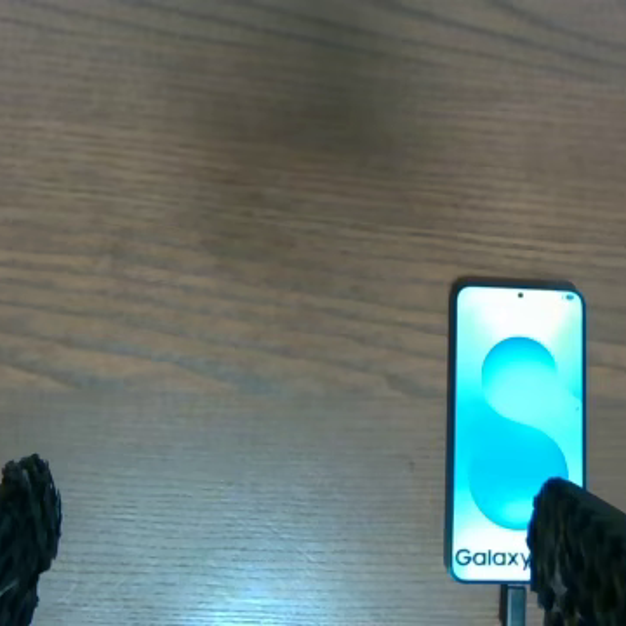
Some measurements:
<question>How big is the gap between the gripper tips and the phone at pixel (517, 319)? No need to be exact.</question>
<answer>25 centimeters</answer>
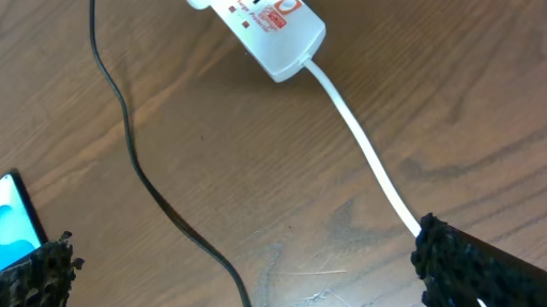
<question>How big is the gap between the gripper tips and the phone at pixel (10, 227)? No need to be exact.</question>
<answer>39 centimeters</answer>
